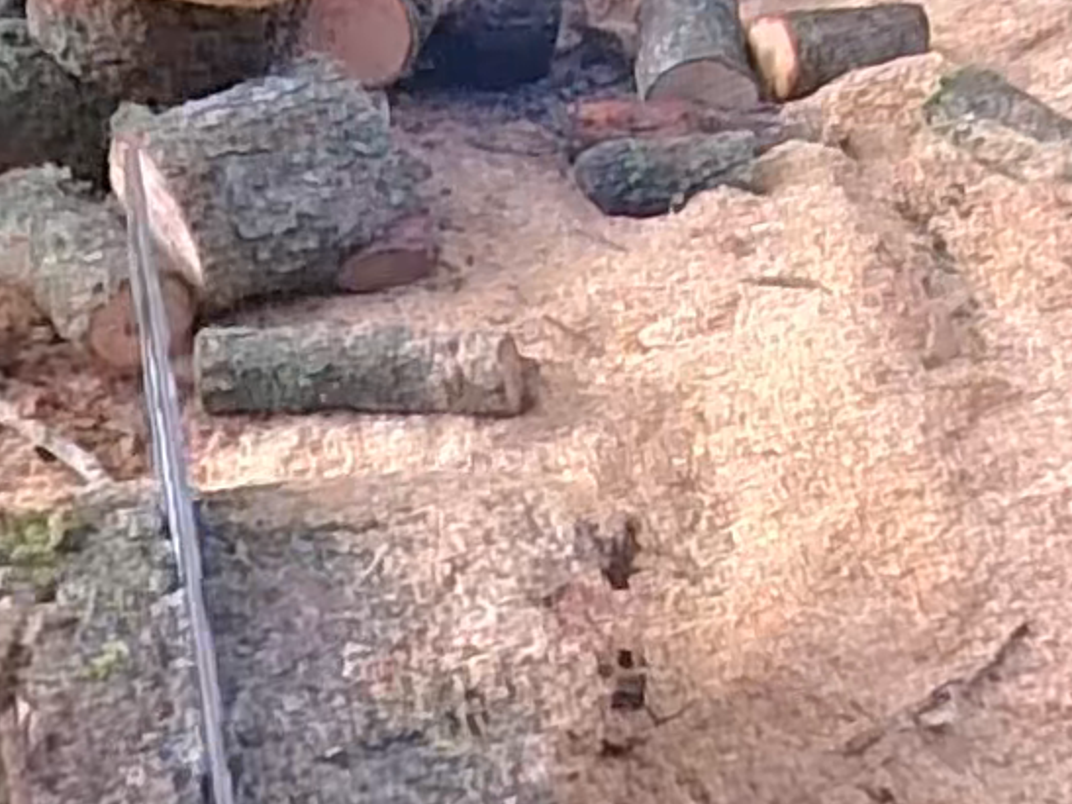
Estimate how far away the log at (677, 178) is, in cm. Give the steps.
Endpoints: (571, 166), (760, 154)
True size: about 21.7 cm
Apparent size = sqrt((760 - 571)^2 + (166 - 154)^2) = 189 px
Focal length: about 1230 px
Depth = focal length * true size / apparent size = 1230 * 21.7 / 189 = 141.2 cm
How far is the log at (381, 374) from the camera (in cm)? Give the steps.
Endpoints: (192, 367), (526, 369)
True size: about 30.0 cm
Apparent size = sqrt((526 - 192)^2 + (369 - 367)^2) = 334 px
Depth = focal length * true size / apparent size = 1230 * 30.0 / 334 = 110.5 cm
